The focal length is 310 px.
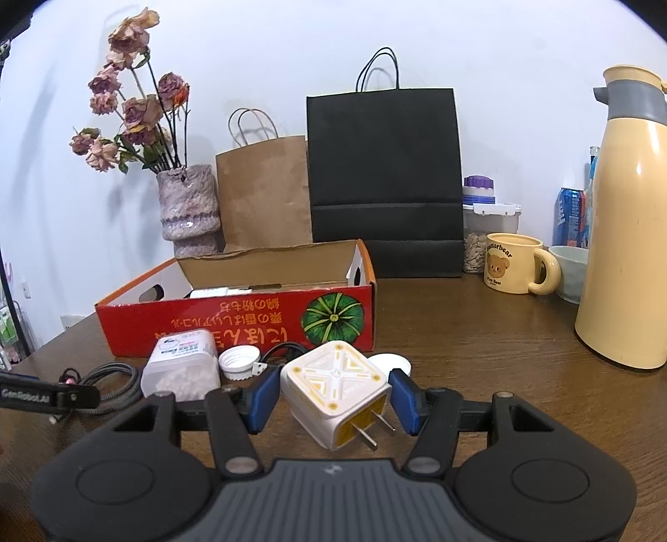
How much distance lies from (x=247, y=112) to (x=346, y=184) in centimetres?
30.7

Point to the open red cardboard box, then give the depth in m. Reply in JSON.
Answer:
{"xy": [234, 325], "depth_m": 0.292}

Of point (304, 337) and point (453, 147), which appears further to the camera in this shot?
point (453, 147)

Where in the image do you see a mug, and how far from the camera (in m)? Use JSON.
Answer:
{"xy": [512, 262], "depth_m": 0.396}

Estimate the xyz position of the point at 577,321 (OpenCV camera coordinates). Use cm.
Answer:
(28.7, 2.5, 28.5)

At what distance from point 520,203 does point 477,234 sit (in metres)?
0.177

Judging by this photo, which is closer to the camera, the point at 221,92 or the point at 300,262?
the point at 300,262

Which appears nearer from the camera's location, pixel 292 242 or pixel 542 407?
pixel 542 407

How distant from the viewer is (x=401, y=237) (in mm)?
495

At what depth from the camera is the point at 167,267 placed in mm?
463

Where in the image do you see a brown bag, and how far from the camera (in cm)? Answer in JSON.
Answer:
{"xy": [262, 191], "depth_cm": 55.8}

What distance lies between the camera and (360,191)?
0.484 meters

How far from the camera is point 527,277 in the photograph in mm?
396

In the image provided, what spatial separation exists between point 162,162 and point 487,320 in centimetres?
64.9

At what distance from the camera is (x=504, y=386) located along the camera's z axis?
0.751 ft

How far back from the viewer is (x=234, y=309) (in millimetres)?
285

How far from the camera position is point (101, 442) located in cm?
5.1

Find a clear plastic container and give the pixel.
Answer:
(181,366)

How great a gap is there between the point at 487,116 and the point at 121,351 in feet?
2.399

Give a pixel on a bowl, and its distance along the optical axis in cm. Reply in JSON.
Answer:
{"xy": [571, 267], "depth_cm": 33.5}

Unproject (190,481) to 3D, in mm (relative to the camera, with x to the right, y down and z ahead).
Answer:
(-27, 34, 47)

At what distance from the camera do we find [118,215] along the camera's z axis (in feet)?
2.341

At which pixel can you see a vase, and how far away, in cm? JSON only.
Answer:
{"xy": [190, 208], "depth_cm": 54.4}
